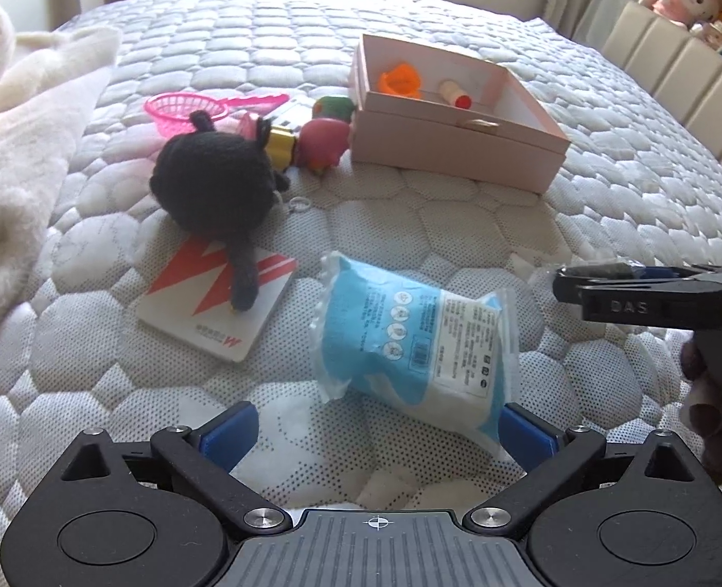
Report the depth value at point <365, 85>. Round it. Tell me briefly. Answer: Roughly 28 centimeters.
Looking at this photo, what's the depth of point <395, 161>? Round it. Tell me briefly. Answer: Depth: 33 centimeters.
What's the distance from my viewpoint to point <304, 189>? Round it. Answer in a sentence. Answer: I'd say 30 centimeters.
